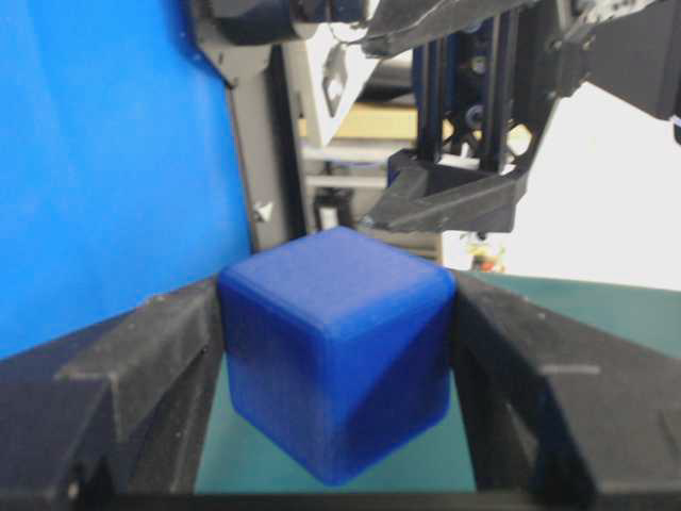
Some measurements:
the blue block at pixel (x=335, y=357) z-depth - 0.13 metres
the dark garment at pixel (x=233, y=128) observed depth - no dark garment in view
